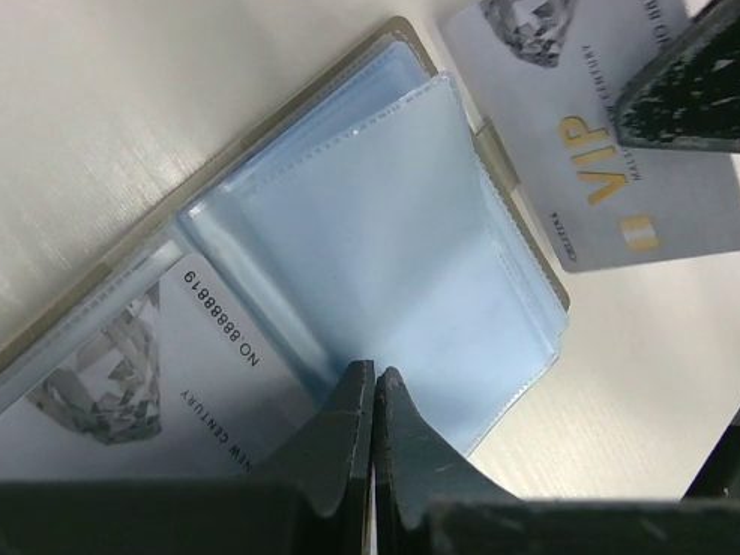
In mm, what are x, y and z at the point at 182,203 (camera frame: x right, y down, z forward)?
(-40, -16, 126)

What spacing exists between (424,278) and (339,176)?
3.3 cm

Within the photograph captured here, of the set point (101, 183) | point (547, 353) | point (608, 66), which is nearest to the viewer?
point (101, 183)

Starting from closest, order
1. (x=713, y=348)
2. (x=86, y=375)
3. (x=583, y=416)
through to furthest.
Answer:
1. (x=86, y=375)
2. (x=583, y=416)
3. (x=713, y=348)

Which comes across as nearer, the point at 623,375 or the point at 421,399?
the point at 421,399

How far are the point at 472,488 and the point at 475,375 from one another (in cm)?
8.4

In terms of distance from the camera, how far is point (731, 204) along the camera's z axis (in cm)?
14.3

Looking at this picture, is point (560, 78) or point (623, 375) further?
point (623, 375)

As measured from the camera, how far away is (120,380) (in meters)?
0.10

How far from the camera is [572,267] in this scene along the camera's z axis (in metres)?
0.18

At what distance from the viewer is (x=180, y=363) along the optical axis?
0.11m

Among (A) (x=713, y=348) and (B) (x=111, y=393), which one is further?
(A) (x=713, y=348)

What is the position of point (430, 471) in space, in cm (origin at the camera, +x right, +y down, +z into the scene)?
(0.8, 2.7, 8.1)

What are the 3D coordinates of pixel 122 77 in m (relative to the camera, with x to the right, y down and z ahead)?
(-0.051, -0.041, 0.121)

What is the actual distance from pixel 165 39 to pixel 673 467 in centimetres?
24.2

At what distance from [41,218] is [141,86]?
0.03 metres

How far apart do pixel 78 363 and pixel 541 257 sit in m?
0.14

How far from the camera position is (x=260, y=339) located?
122 millimetres

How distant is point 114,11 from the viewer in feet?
0.40

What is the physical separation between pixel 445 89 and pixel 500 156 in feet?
0.13

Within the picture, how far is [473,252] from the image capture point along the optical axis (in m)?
0.15

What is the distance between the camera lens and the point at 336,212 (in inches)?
5.26

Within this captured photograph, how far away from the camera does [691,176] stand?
0.14 m
